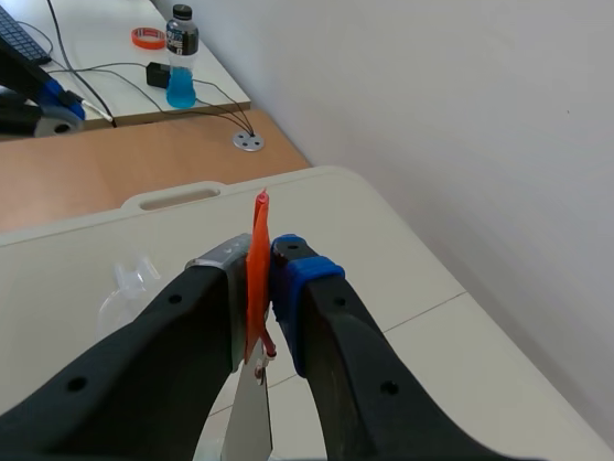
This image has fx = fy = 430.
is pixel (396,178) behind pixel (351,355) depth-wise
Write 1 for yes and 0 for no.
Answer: 1
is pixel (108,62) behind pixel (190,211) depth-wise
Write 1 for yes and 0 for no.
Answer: 1
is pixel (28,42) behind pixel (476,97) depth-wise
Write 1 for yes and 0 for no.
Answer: 1
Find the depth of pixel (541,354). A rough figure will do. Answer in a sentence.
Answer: The scene depth at pixel (541,354) is 64 cm.
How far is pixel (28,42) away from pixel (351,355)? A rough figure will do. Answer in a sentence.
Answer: The estimated distance from pixel (351,355) to pixel (28,42) is 127 cm.
